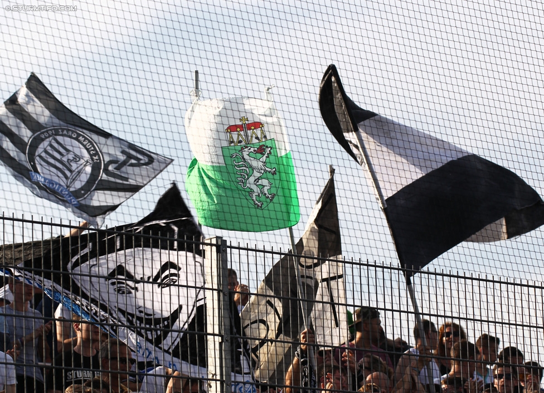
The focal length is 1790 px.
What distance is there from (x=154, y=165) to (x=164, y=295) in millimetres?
12308

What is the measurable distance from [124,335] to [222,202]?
7.45 meters

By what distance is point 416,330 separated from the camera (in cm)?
1176

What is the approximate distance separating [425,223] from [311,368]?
5580 mm

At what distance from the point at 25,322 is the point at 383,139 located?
10199 millimetres

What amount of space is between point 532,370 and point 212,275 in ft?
12.0

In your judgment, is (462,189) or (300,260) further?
(462,189)

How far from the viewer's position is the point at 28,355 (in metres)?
11.5

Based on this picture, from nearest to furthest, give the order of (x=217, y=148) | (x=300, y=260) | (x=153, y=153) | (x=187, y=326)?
(x=187, y=326)
(x=300, y=260)
(x=217, y=148)
(x=153, y=153)

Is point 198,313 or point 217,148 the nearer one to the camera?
point 198,313

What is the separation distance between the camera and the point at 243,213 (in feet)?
52.3

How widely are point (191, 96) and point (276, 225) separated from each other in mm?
3063

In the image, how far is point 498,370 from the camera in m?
13.3

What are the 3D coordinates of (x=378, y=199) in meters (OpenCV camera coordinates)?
(1.07, 0.03, 17.89)

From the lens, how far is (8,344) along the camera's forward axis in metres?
11.0

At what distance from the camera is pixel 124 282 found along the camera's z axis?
9.73m

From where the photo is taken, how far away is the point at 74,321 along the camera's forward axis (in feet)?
30.0

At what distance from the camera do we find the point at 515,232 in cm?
1858

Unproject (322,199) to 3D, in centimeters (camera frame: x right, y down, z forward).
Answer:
(53, 3, 1877)

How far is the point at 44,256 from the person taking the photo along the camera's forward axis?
10055 millimetres

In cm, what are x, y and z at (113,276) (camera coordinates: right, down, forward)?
(-84, 43, 949)

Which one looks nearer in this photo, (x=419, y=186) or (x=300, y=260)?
(x=300, y=260)

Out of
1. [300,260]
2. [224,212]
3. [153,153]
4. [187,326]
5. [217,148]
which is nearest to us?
[187,326]
